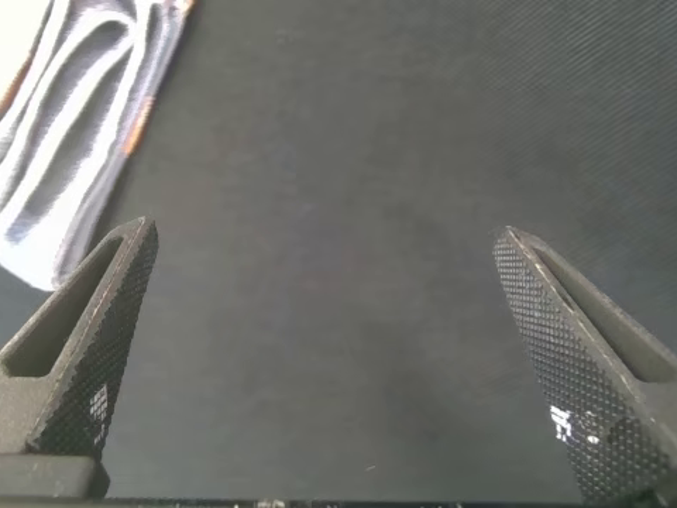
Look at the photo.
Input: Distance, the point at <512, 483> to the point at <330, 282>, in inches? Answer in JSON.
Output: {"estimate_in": 4}
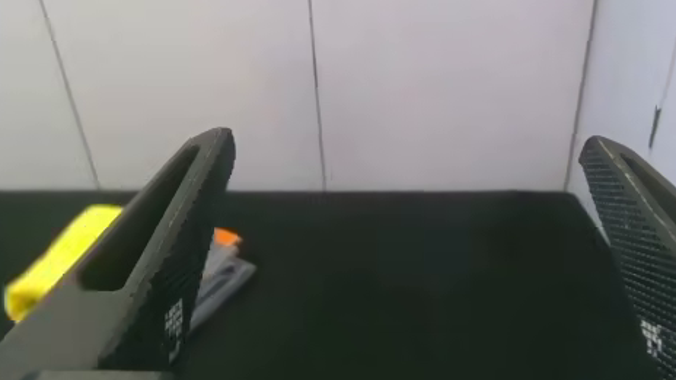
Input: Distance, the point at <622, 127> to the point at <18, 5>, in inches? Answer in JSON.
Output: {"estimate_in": 34}
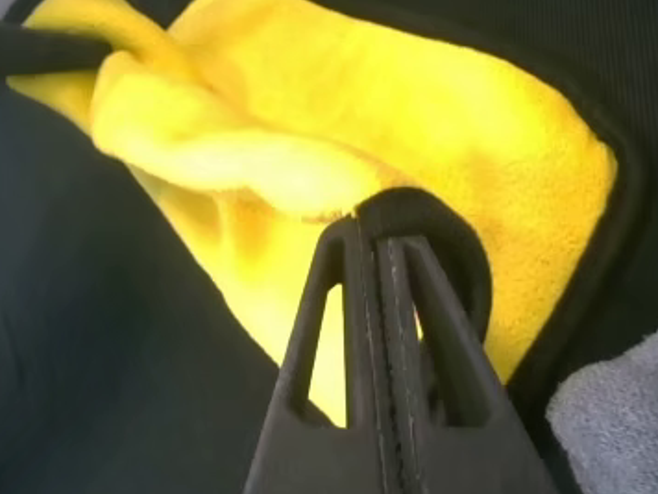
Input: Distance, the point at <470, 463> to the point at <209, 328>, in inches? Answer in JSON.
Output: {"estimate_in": 8}
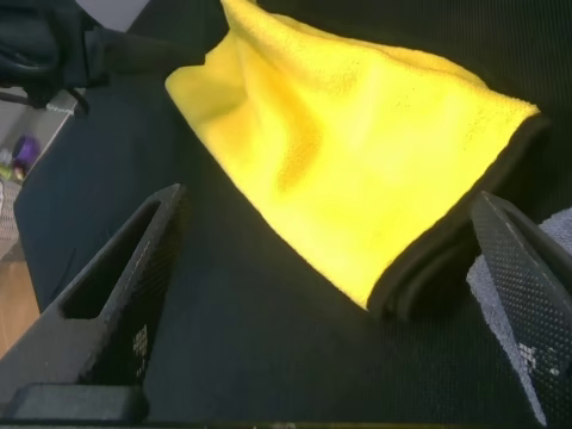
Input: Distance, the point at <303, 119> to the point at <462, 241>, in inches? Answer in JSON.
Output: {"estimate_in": 5}
